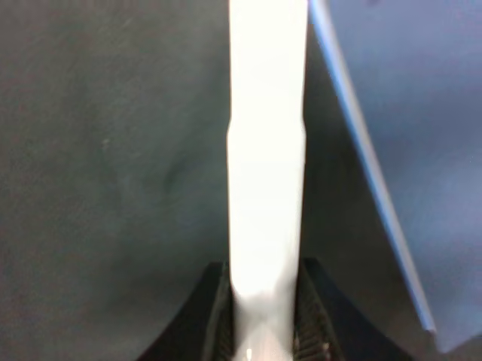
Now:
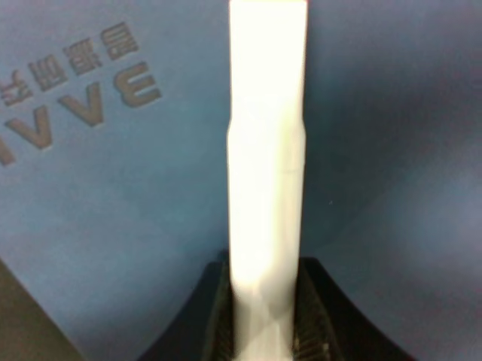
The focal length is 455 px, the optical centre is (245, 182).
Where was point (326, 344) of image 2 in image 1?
on the gripper
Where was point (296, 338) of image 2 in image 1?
on the gripper
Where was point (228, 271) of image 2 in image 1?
on the gripper
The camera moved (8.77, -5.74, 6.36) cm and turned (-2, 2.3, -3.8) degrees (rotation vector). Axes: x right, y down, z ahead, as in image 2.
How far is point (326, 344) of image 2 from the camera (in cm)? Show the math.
In image 1: it moves with the camera, so can't triangulate
Depth ≈ 8.3 cm
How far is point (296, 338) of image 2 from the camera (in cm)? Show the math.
In image 1: it moves with the camera, so can't triangulate
Depth ≈ 9.3 cm
